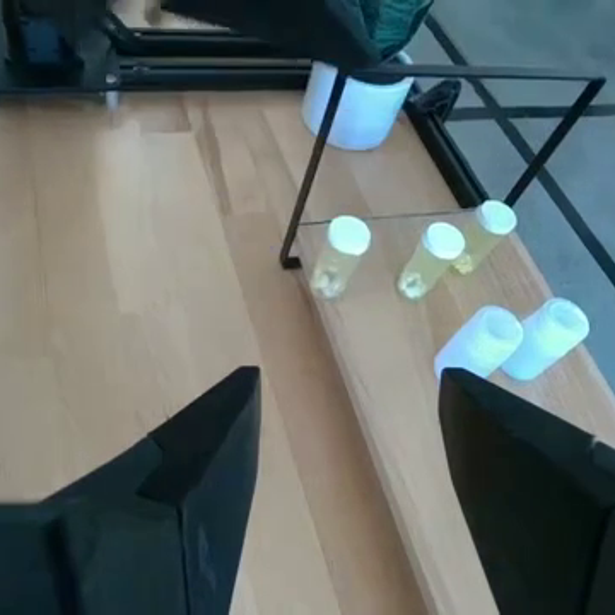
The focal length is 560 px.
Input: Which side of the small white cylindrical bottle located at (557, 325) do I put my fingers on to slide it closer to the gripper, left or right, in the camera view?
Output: right
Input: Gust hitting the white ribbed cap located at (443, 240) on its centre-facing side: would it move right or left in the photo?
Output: right
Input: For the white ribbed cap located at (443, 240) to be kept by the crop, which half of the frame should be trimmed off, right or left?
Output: left
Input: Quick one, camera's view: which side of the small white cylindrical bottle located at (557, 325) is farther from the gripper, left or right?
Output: right
